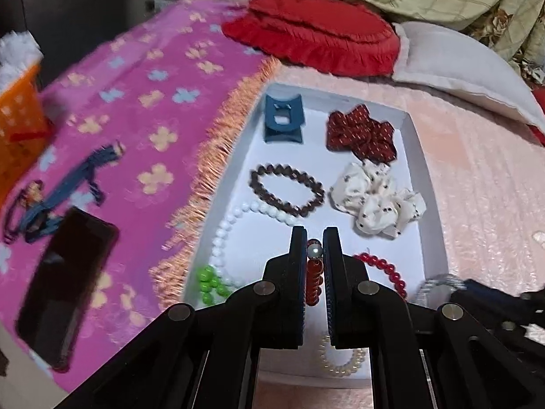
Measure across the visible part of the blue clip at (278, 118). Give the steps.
Physical size ≈ 4.7 cm
Edges: (264, 118), (304, 119)
Size in pixels = √((304 − 264)² + (119 − 118)²) = 40 px
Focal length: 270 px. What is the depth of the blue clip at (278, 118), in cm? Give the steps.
Depth = focal length × physical size ÷ size in pixels = 270 × 4.7 ÷ 40 = 31.7 cm
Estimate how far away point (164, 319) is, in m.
0.061
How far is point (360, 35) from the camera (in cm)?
46.0
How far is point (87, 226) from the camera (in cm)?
19.7
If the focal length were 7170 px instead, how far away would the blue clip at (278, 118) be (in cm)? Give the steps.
Depth = focal length × physical size ÷ size in pixels = 7170 × 4.7 ÷ 40 = 842.5 cm
